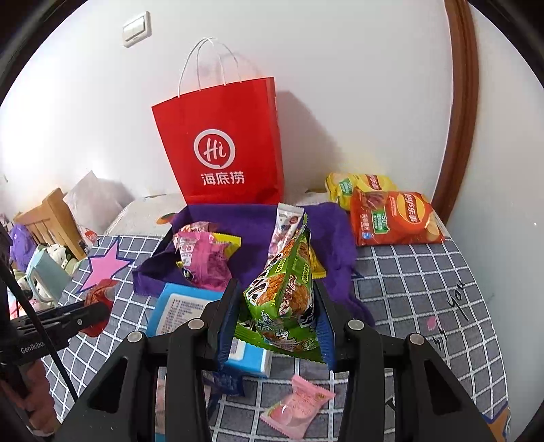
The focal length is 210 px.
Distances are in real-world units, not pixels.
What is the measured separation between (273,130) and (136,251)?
1.237 ft

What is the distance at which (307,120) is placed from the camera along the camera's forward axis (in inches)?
16.36

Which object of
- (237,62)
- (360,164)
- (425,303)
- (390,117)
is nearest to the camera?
(425,303)

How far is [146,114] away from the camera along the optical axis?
15.87 inches

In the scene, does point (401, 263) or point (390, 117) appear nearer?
point (401, 263)

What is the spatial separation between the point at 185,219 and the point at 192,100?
0.24 meters

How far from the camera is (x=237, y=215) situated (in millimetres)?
414

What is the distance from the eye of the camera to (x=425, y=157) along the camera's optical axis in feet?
1.41

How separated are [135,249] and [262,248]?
0.955 feet

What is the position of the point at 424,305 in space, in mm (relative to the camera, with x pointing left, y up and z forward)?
(-223, -111, 242)

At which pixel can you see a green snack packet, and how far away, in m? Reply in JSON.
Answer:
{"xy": [286, 299], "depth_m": 0.086}

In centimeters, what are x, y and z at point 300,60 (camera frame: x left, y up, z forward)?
(-5.0, 35.4, 32.3)

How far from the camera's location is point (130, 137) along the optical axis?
443 mm

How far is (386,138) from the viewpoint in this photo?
41.9 cm

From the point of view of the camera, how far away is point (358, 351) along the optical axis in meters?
0.06

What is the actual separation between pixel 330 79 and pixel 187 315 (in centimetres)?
49.1

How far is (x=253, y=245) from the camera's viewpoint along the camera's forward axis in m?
0.37

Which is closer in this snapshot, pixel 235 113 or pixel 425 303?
pixel 425 303
